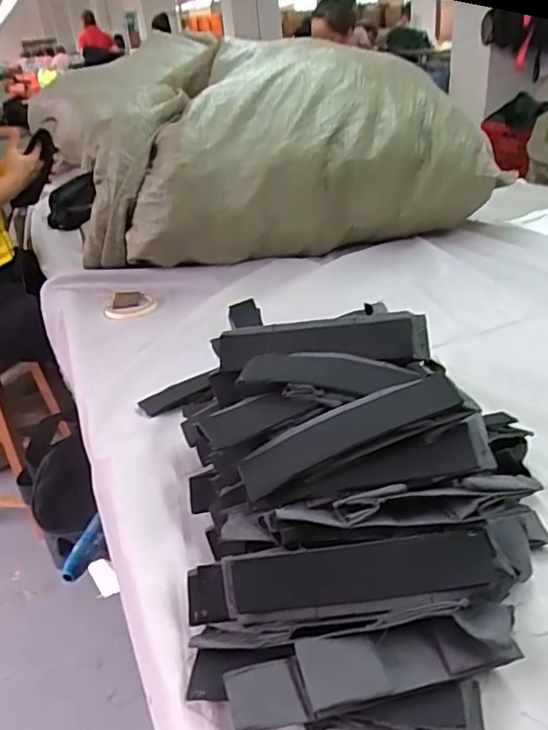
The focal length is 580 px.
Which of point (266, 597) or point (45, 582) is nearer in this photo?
point (266, 597)

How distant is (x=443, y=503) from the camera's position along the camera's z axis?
0.430 meters

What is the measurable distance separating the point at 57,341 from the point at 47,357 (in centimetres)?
32.5

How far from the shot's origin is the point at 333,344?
0.544 m

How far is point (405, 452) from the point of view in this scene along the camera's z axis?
18.41 inches

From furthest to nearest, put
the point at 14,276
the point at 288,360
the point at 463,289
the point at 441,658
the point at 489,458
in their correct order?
the point at 14,276 → the point at 463,289 → the point at 288,360 → the point at 489,458 → the point at 441,658

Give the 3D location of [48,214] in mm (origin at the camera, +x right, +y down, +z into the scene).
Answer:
(-651, -435, 1680)

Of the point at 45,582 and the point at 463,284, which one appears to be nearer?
the point at 463,284

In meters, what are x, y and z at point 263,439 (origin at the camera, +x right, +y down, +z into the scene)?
(-0.009, 0.063, 0.490)

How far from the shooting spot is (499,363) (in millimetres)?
794

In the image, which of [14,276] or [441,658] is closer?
[441,658]

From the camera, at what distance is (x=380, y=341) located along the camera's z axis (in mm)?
537

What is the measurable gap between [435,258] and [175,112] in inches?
23.48

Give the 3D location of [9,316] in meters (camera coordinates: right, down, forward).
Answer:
(-0.612, -0.112, 1.346)

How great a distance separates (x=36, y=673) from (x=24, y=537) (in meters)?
0.416

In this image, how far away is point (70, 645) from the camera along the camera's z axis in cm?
127.8

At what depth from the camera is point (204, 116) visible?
1085 millimetres

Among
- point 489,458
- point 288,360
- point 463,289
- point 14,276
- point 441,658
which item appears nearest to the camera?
point 441,658

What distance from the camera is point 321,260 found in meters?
1.201

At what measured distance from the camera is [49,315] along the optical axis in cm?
107.6

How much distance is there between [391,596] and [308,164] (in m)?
0.839

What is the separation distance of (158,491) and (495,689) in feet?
1.176

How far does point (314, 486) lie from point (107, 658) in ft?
3.304
